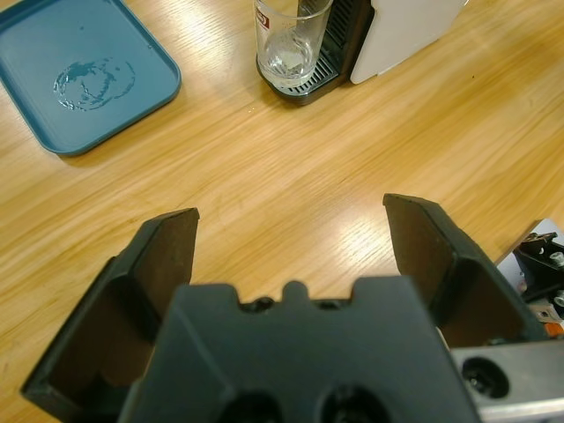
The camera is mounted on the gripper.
Measured from the camera, the tray @ x=53, y=98 is 29.1cm away.
A string stretched from the tray @ x=53, y=98 to pixel x=375, y=265 would measure 41.0cm.
The distance separating pixel x=199, y=202 and pixel x=47, y=270 is roughly 16.0cm.
Measured from the camera, the farther of pixel x=15, y=190 and pixel x=285, y=373 is pixel x=15, y=190.
From the look of it, pixel x=47, y=196 is 26.9cm from the camera.
Relative to the camera, pixel x=199, y=202 sits at a depth of 28.4cm.
